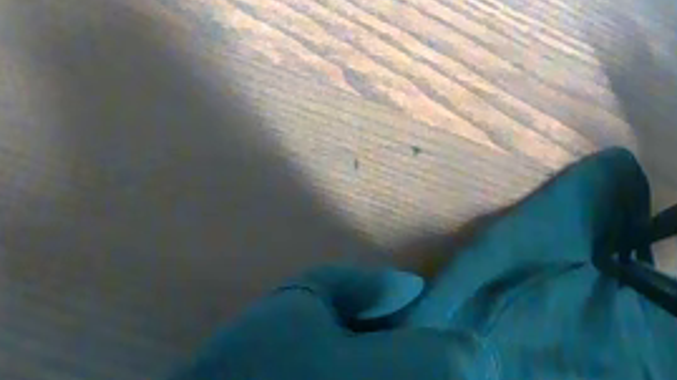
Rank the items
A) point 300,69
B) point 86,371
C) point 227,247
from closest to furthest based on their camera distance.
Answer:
point 86,371
point 227,247
point 300,69

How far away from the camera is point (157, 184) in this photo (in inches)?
14.09

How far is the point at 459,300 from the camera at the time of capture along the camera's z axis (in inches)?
16.00

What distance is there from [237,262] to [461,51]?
0.605 feet

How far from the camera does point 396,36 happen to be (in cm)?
44.6

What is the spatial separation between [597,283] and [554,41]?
147mm

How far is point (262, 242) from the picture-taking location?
0.38 meters

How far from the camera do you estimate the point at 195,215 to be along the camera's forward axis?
1.192 ft

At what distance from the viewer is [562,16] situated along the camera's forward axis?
1.680 ft

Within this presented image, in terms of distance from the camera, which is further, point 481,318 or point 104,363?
point 481,318

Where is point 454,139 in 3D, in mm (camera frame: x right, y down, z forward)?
(61, -26, 448)

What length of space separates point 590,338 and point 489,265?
0.252 feet

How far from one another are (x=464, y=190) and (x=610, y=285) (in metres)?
0.10

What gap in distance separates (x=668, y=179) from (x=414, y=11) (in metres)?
0.20

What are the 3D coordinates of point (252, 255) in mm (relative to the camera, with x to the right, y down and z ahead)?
(-40, 30, 372)

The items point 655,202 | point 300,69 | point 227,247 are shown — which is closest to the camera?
point 227,247

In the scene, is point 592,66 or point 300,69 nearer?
point 300,69

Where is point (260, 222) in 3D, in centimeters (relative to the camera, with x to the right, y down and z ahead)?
(-3.7, 1.6, 37.8)

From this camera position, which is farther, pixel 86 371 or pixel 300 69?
pixel 300 69

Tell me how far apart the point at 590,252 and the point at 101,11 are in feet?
0.93

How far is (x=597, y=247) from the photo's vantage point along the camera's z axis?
0.46 metres

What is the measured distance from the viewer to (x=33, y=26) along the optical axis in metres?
0.35

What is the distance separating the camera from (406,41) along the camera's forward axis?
1.468 ft
